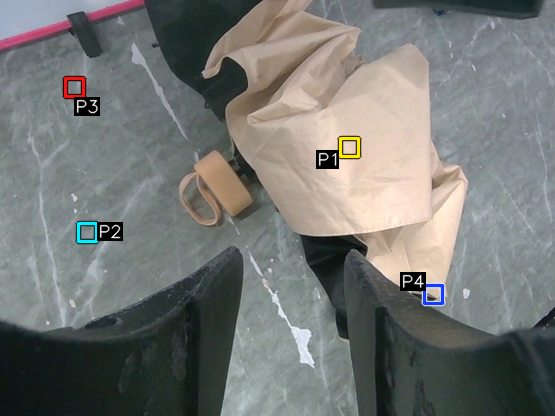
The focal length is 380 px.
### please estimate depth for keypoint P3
12.9 in

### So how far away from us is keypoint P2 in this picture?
12.1 in

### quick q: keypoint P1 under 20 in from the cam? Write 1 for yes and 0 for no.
1

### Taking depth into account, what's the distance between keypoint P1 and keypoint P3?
10.1 in

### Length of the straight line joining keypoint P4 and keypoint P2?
11.4 in

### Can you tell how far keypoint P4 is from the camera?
12.2 in

